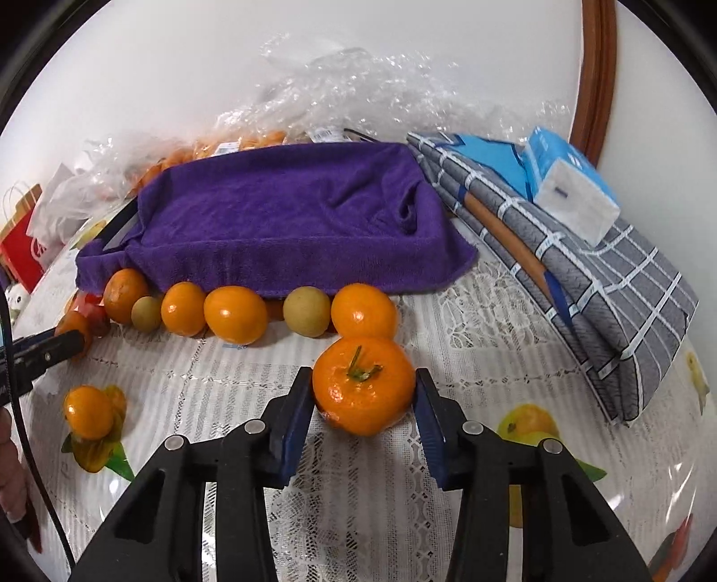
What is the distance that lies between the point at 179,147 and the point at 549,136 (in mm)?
570

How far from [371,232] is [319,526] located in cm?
18.6

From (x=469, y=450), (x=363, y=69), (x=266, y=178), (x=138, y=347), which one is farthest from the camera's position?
(x=363, y=69)

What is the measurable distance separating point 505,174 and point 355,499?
0.30 m

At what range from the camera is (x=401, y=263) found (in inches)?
6.05

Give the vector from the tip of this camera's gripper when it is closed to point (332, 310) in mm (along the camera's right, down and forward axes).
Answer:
(-17, -34, 11)

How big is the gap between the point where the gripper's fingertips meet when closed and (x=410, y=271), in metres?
0.07

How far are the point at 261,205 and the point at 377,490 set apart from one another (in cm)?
25.0

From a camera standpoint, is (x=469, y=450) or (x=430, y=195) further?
(x=430, y=195)

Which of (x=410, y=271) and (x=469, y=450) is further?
(x=410, y=271)

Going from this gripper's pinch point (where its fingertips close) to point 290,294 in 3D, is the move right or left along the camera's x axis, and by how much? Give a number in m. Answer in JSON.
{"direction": "left", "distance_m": 0.041}

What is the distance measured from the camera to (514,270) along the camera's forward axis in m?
0.18

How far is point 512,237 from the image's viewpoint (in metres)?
0.17

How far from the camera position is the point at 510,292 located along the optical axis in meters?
0.17

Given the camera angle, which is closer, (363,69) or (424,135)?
(424,135)

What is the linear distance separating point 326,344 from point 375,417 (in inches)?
2.48

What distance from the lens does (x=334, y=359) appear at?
0.10 m

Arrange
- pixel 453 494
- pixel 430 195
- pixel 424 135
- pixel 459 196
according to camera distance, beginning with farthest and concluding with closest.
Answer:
pixel 424 135, pixel 459 196, pixel 430 195, pixel 453 494

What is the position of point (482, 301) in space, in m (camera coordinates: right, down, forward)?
(0.078, -0.003, 0.169)

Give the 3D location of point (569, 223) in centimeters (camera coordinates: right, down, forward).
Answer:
(19.6, -7.8, 20.1)

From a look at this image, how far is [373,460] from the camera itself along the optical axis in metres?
0.11

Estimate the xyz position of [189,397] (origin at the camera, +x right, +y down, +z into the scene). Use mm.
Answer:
(-94, 50, 122)

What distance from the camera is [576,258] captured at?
129 millimetres

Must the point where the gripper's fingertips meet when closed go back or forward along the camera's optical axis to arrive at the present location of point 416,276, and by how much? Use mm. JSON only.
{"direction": "forward", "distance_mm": 30}

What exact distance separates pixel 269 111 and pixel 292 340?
401 millimetres

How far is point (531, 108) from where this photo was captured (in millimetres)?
342

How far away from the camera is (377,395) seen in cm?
9.2
